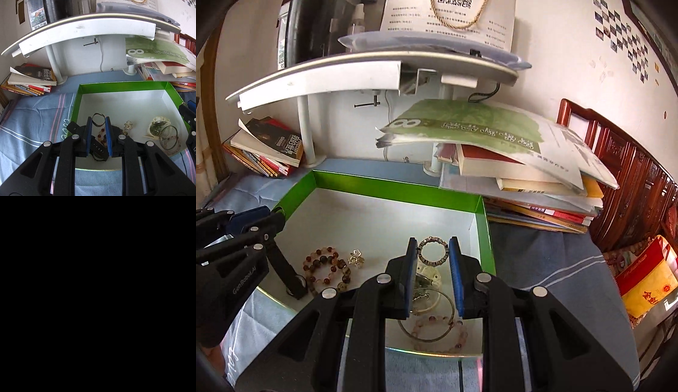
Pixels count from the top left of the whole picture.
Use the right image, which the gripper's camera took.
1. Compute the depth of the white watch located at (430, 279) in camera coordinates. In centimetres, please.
18.2 centimeters
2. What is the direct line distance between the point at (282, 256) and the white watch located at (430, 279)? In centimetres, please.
16.7 centimeters
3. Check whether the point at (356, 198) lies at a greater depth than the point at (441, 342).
Yes
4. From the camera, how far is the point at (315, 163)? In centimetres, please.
41.5 centimeters
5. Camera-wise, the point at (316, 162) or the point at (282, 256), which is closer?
The point at (282, 256)
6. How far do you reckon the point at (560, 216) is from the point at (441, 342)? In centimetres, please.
28.3 centimeters
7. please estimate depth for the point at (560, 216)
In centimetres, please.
28.1 centimeters
